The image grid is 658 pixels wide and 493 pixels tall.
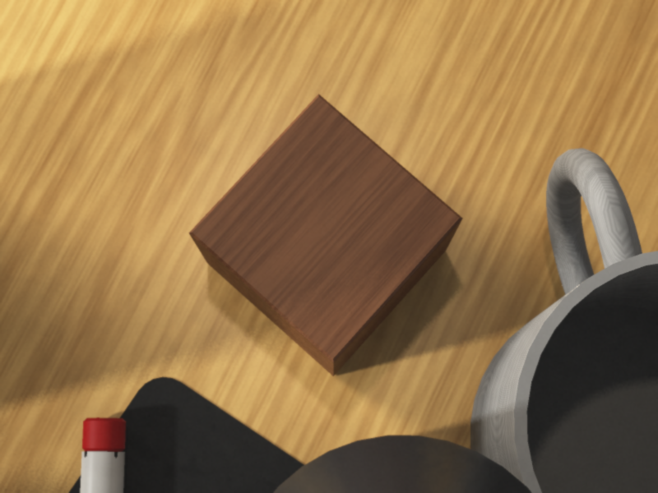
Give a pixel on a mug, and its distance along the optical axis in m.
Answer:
(584, 355), 0.383 m

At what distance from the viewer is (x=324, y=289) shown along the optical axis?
1.107 feet

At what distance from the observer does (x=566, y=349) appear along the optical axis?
38.4 centimetres

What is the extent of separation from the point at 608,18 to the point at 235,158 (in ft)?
0.426

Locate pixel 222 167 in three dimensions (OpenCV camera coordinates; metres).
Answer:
(-0.034, -0.025, 0.398)

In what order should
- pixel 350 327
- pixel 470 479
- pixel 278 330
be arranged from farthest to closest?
pixel 278 330
pixel 350 327
pixel 470 479

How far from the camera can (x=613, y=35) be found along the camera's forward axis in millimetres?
406

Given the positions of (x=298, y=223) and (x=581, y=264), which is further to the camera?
(x=581, y=264)

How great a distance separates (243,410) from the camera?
385 millimetres

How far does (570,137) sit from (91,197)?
0.154 meters

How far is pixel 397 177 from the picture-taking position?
0.343 meters

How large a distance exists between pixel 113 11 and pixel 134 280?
8.9cm

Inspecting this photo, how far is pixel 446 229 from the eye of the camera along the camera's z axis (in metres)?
0.340

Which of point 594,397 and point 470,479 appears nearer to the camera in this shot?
point 470,479

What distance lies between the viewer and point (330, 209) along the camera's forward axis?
0.341 m

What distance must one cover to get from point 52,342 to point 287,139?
0.105 meters

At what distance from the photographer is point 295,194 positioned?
0.342 m

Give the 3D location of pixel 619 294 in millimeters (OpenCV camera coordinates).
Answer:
(83, 14, 355)
